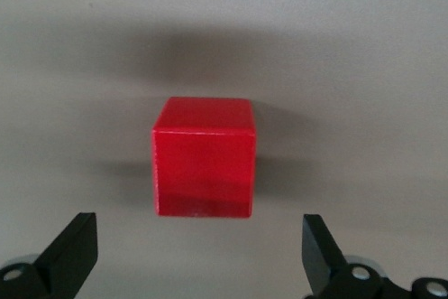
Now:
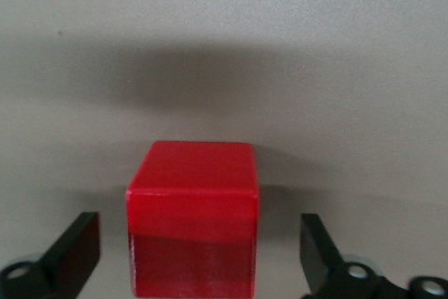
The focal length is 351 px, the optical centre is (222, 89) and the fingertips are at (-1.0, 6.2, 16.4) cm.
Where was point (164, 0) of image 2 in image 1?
out of view
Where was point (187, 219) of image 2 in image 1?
[200, 152]
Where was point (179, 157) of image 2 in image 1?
[192, 108]
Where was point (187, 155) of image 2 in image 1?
[198, 107]
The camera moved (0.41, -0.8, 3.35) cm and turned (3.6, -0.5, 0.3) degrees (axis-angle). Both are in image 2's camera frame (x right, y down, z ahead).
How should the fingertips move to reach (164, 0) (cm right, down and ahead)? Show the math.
Same point in image 1: out of view, so can't triangulate
Depth ≈ 15.8 cm
Right of the camera = (x - centre x) · depth / focal length = (164 - 222) · 15.8 / 351 = -2.6 cm
Down from the camera = (y - centre y) · depth / focal length = (0 - 89) · 15.8 / 351 = -4.0 cm
From the fingertips = (right, down, depth) - fingertips = (-2.6, -4.0, 15.8) - (-1.0, 6.2, 16.4) = (-1.6, -10.2, -0.6) cm
Between the fingers? no
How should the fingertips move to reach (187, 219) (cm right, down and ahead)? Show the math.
Same point in image 1: (200, 152)
Lens distortion: small
Corrected for the turn = (200, 152) rotated by (-3.6, 0.5, -0.3) degrees = (203, 175)
Shift in y = 175 - 219 = -44 px
Pixels from centre = 175 - 89 = 86 px
Depth = (focal length · move down - pixels from centre · move ahead) / shift = (351 · (-0.8) - 86 · 3.35) / (-44) = (-280.8 - 288.1) / (-44) = -568.9 / (-44) = 12.9 cm
Right of the camera = (x - centre x) · depth / focal length = (187 - 222) · 12.9 / 351 = -1.3 cm
Down from the camera = (y - centre y) · depth / focal length = (219 - 89) · 12.9 / 351 = 4.8 cm
From the fingertips = (right, down, depth) - fingertips = (-1.3, 4.8, 12.9) - (-1.0, 6.2, 16.4) = (-0.3, -1.4, -3.5) cm
Between the fingers? maybe
